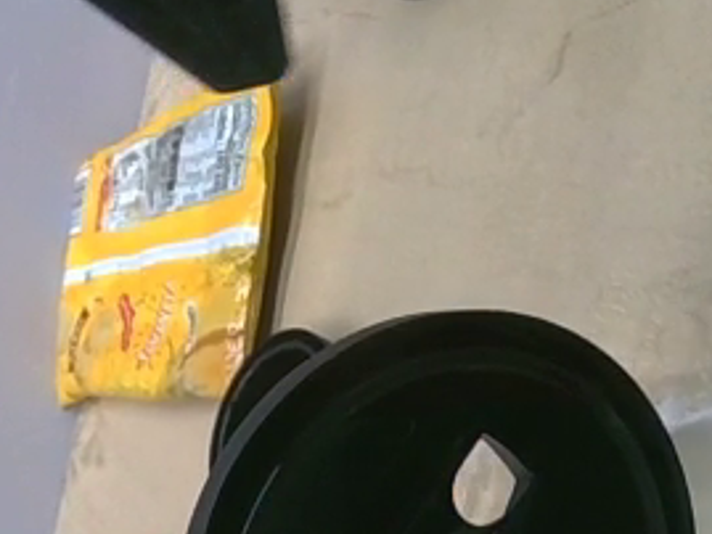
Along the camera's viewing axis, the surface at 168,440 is 55.4 centimeters out.
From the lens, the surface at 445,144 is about 42.2 centimeters away.
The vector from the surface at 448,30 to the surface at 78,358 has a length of 30.1 centimeters.
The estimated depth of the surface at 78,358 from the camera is 60.6 centimeters.
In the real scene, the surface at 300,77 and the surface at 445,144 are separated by 13.6 centimeters, point to point.
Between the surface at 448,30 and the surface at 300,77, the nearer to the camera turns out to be the surface at 448,30.
